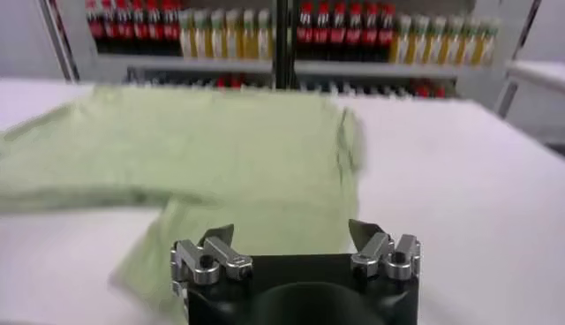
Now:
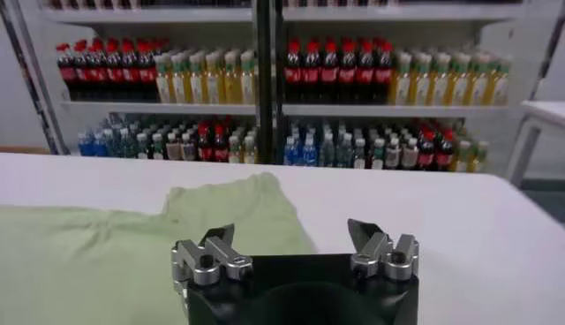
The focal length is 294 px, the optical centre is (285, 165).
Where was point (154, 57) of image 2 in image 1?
[177, 14]
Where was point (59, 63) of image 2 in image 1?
[88, 18]
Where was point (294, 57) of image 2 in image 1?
[306, 18]
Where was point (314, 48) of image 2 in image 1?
[325, 10]
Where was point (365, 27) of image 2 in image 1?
out of view
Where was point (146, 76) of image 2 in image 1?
[170, 32]
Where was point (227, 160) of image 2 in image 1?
hidden
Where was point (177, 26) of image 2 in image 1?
out of view
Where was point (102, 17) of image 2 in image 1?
out of view
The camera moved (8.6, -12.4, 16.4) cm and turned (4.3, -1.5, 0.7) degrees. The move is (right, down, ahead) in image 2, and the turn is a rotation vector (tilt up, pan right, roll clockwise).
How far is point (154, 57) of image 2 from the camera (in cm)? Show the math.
Same point in image 1: (177, 14)
Lens distortion: small
With the camera's turn undone = (177, 14) rotated by (-4.3, 1.5, -0.7) degrees = (188, 43)
Disparity in x = 188 - 154 = 34 px
Pixels from centre = 188 - 285 = -97 px
Depth = (focal length * move right - pixels from centre * move ahead) / disparity = (294 * 8.6 - (-97) * 16.4) / 34 = (2528.4 - (-1590.8)) / 34 = 4119.2 / 34 = 121.2 cm
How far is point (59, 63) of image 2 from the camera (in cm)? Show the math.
Same point in image 1: (88, 18)
Lens distortion: small
With the camera's turn undone = (88, 18) rotated by (-4.3, 1.5, -0.7) degrees = (104, 49)
Disparity in x = 104 - 59 = 45 px
Pixels from centre = 104 - 285 = -181 px
Depth = (focal length * move right - pixels from centre * move ahead) / disparity = (294 * 8.6 - (-181) * 16.4) / 45 = (2528.4 - (-2968.4)) / 45 = 5496.8 / 45 = 122.2 cm
